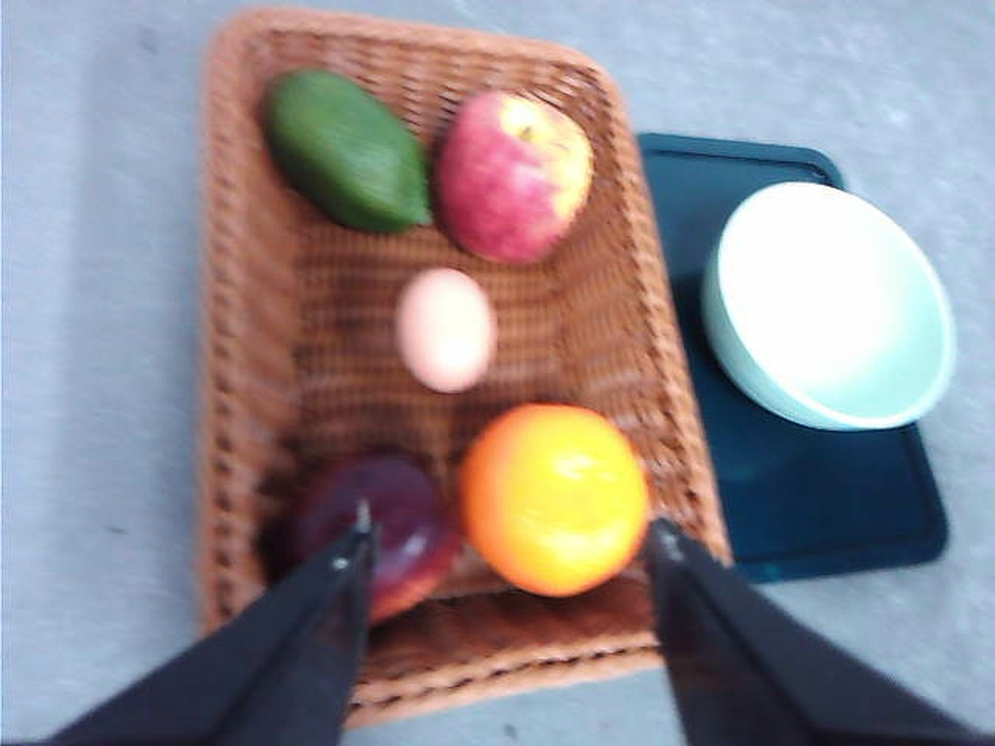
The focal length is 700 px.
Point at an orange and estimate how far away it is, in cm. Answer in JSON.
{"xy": [554, 496], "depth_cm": 26.8}
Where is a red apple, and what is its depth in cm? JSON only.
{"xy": [513, 170], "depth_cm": 30.6}
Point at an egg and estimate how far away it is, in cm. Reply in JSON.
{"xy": [443, 325], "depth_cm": 30.6}
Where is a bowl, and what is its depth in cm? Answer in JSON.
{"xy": [827, 306], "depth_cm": 42.1}
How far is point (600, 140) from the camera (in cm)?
35.9
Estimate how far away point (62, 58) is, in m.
0.348
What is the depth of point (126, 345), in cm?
31.0
